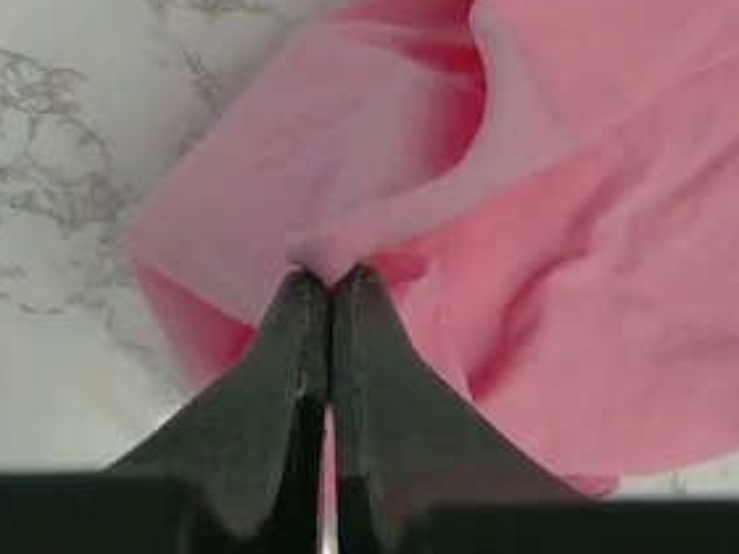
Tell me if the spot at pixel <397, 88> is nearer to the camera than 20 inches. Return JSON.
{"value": true}

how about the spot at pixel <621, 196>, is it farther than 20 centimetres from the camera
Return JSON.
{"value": true}

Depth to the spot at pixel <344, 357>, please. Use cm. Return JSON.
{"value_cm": 11}

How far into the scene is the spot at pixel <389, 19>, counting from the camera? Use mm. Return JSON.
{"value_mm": 390}

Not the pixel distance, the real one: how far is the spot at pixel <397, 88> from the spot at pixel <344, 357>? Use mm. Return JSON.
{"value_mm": 274}

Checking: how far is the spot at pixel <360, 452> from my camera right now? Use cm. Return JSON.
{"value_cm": 9}

